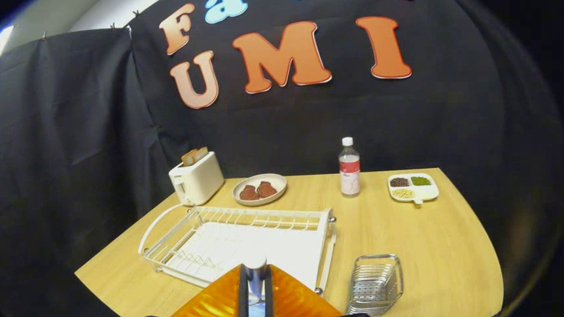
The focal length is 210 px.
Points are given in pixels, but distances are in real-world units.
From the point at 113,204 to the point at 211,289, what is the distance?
1.091m

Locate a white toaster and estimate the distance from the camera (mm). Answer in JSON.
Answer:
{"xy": [195, 178], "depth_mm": 681}

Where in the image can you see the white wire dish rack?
[170, 233]

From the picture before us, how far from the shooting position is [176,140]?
1.043m

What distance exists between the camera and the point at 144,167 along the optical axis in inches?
38.58

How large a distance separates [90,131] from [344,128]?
3.684ft

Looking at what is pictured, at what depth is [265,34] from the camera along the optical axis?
0.687 m

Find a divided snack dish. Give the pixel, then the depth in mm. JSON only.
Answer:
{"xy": [413, 187], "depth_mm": 551}

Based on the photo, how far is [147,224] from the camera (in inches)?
23.93

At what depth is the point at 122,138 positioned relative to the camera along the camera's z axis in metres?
0.865

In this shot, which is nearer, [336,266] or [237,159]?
[336,266]

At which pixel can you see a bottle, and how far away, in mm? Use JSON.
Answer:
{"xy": [349, 167], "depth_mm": 569}

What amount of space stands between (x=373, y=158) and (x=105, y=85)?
1.292 metres

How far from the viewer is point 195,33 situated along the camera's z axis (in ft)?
2.464

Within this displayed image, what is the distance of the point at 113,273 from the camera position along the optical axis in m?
0.368

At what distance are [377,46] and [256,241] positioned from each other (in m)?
0.790

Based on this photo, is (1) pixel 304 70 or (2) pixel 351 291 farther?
(1) pixel 304 70

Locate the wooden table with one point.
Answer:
(438,248)

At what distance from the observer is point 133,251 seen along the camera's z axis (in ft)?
1.521

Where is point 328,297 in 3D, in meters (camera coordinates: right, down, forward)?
(0.090, 0.267, 0.289)

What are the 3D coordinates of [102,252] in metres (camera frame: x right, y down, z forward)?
(-0.600, 0.353, 0.462)

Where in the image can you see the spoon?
(255,264)
